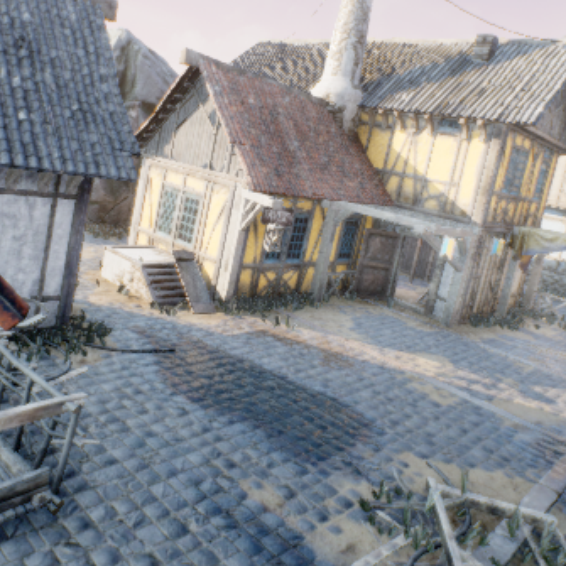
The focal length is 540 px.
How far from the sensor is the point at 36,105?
762 cm

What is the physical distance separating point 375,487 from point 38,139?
260 inches

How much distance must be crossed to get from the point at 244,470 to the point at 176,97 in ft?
32.2

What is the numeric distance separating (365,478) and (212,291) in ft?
22.2

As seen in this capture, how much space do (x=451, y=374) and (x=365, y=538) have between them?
21.3ft

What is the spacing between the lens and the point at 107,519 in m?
5.58

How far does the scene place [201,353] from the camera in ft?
33.1

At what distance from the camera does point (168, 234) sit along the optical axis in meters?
14.2

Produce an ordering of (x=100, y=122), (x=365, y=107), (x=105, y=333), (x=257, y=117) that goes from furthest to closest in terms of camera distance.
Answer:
(x=365, y=107) > (x=257, y=117) > (x=105, y=333) > (x=100, y=122)

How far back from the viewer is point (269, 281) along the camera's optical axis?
14100mm

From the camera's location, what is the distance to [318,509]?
6.58 meters

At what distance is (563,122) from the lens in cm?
1774

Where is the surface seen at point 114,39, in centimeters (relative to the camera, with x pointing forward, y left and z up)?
(1901, 642, 924)

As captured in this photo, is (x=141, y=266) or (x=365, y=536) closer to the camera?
(x=365, y=536)

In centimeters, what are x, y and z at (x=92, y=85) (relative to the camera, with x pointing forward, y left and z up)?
(863, 326, 338)

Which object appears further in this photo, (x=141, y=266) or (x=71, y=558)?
(x=141, y=266)

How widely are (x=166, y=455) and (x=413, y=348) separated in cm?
785

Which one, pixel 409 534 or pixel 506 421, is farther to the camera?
pixel 506 421

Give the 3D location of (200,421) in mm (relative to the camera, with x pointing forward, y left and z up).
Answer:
(7792, 1184, -1865)

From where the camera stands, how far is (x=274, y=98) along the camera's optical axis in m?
14.4

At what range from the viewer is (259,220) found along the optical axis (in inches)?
515

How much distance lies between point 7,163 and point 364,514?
6.29 meters

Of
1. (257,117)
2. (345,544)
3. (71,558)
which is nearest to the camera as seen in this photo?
(71,558)
